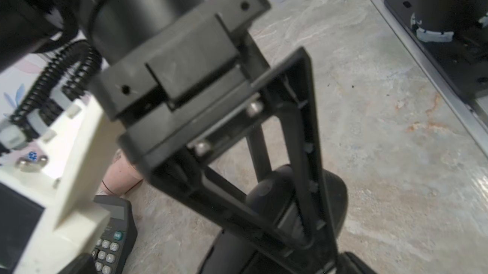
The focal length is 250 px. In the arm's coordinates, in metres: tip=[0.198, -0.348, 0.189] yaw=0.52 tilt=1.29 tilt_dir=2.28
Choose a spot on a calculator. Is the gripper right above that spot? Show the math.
Calculator: pixel (111, 241)
Spot straight below the gripper: (240, 272)
Error right in the picture ≈ -0.284 m
Error up in the picture ≈ 0.105 m
Picture right, in the arm's axes = (cos(yaw), sin(yaw)) = (cos(0.52), sin(0.52)) = (0.868, 0.497)
Picture up, in the arm's axes = (-sin(yaw), cos(yaw)) = (-0.497, 0.868)
Move = error right * picture right + error up * picture up = -0.284 * (0.868, 0.497) + 0.105 * (-0.497, 0.868) = (-0.299, -0.050) m
New position = tip + move = (0.198, -0.348) + (-0.299, -0.050) = (-0.101, -0.398) m
Length of the move = sqrt((-0.299)^2 + (-0.050)^2) = 0.303 m
Lined up (within 0.02 m)? 0.303 >= 0.02, so no
